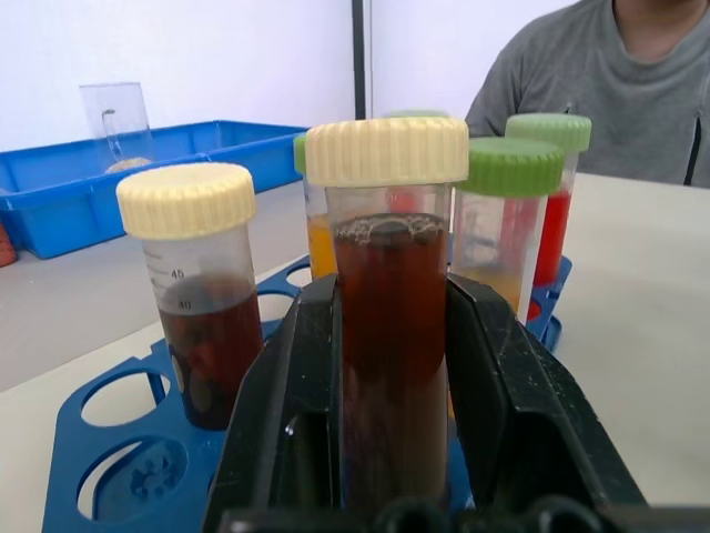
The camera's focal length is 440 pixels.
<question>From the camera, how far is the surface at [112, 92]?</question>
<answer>468 mm</answer>
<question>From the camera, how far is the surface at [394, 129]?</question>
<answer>75 mm</answer>
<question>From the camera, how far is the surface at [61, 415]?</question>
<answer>139 mm</answer>
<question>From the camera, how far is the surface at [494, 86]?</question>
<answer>822 mm</answer>
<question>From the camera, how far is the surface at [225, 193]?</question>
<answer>108 mm</answer>
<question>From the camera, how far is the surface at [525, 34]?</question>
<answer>769 mm</answer>
